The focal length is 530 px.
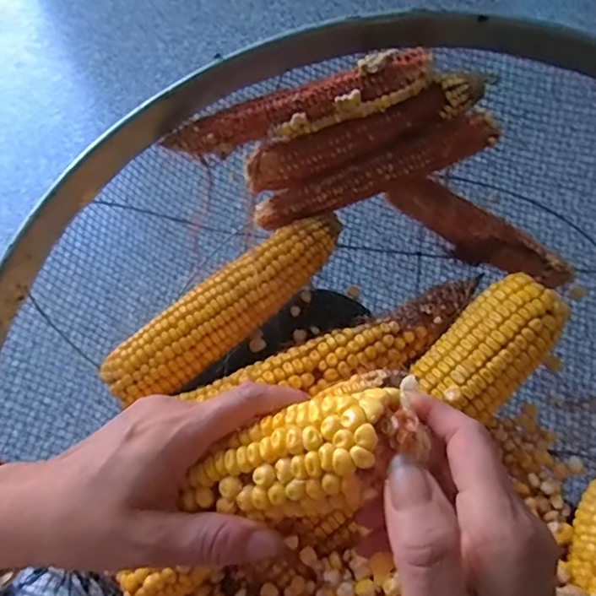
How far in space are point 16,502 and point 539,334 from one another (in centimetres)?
28.7

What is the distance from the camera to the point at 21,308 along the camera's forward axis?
344 millimetres

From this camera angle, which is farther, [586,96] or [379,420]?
[586,96]

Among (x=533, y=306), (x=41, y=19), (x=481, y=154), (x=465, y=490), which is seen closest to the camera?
(x=465, y=490)

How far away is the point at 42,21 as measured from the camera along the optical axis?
3.376 ft

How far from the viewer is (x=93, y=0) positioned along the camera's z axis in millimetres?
1061

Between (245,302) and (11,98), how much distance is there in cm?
85.0

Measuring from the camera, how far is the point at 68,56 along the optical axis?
1.002 m

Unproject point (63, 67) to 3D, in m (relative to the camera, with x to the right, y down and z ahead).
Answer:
(-0.435, -0.429, 0.994)

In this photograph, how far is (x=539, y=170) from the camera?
37.5cm

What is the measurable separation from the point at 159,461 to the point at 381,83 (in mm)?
259

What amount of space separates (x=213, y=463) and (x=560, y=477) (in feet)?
0.739

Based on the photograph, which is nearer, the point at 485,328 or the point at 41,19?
the point at 485,328

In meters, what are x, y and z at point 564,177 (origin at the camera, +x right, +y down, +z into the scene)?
(0.185, -0.083, 0.371)

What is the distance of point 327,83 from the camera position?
34.6 centimetres

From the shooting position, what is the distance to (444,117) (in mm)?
349

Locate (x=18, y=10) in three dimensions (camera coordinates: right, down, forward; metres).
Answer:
(-0.541, -0.557, 1.037)

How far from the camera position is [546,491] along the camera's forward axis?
326 mm

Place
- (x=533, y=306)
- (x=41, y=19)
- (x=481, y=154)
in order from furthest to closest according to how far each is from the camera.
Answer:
(x=41, y=19) → (x=481, y=154) → (x=533, y=306)

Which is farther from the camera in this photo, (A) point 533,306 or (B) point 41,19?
(B) point 41,19

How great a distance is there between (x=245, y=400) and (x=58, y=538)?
0.092 m

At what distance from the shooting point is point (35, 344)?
1.145 feet

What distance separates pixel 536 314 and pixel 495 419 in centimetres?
7.9
